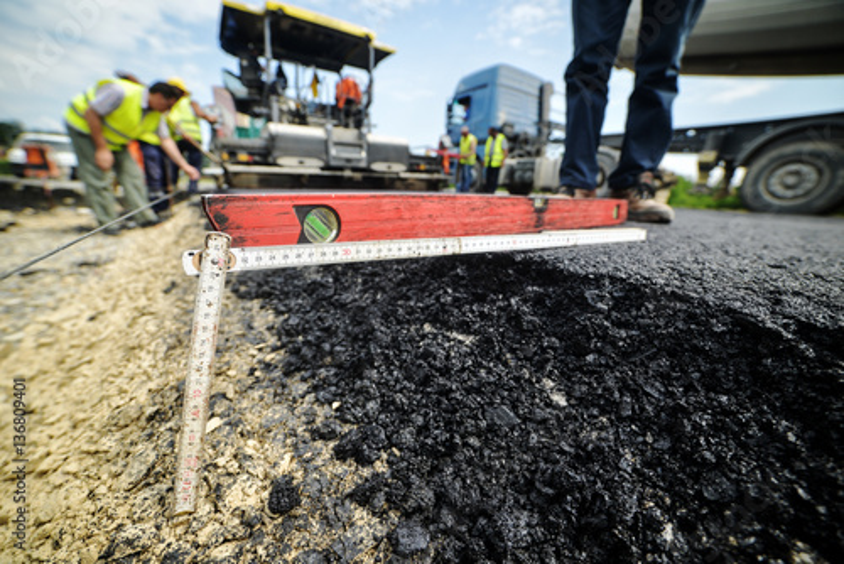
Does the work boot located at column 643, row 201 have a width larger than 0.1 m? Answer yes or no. yes
